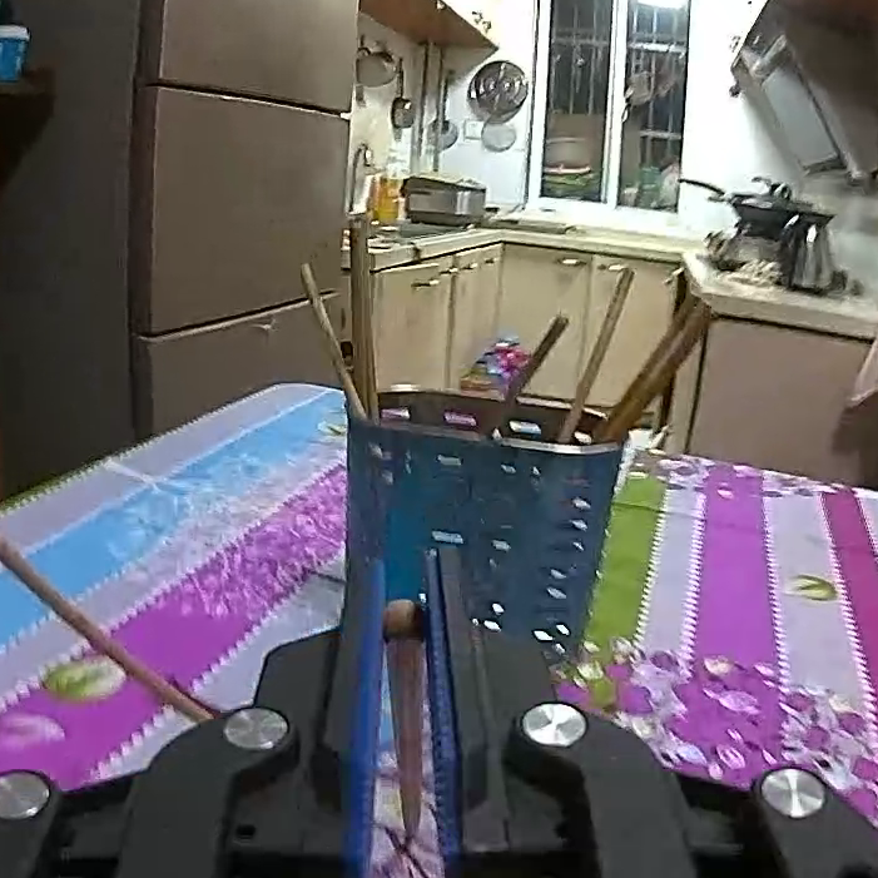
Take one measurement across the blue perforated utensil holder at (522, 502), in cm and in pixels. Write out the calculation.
True size ≈ 14.4 cm
Edge pixels: (349, 487), (602, 542)
Size in pixels = √((602 − 349)² + (542 − 487)²) = 259 px
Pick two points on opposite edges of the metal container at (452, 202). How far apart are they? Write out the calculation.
True size ≈ 35.8 cm
Edge pixels: (403, 195), (485, 206)
Size in pixels = √((485 − 403)² + (206 − 195)²) = 83 px
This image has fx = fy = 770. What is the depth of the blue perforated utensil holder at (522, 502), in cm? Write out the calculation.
Distance from the camera = focal length × true size ÷ size in pixels = 770 × 14.4 ÷ 259 = 42.8 cm
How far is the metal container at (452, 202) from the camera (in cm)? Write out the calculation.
Distance from the camera = focal length × true size ÷ size in pixels = 770 × 35.8 ÷ 83 = 332.1 cm
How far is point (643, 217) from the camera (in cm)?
357.7
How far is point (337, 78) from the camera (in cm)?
137.9
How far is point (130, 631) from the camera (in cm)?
43.7
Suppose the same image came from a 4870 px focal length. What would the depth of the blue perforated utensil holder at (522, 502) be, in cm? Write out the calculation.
Distance from the camera = focal length × true size ÷ size in pixels = 4870 × 14.4 ÷ 259 = 270.8 cm
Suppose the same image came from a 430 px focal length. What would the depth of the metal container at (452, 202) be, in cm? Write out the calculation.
Distance from the camera = focal length × true size ÷ size in pixels = 430 × 35.8 ÷ 83 = 185.5 cm
